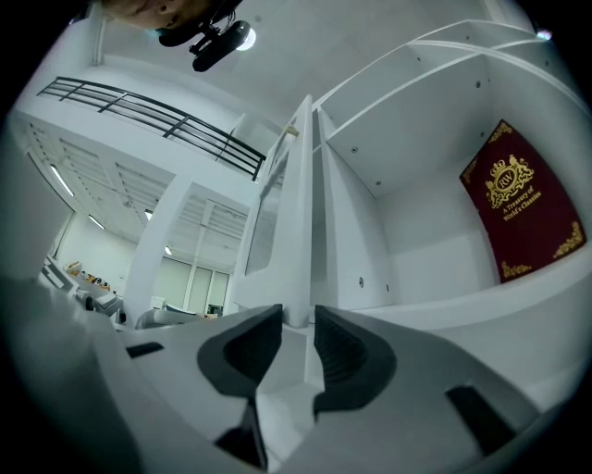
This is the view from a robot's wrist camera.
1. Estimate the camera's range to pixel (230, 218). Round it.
97 inches
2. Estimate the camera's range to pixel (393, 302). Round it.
10 inches
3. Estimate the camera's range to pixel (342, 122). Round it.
17 inches
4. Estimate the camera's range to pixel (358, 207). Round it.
10 inches
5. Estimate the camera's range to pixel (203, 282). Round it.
209 inches
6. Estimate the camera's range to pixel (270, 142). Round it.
135 inches
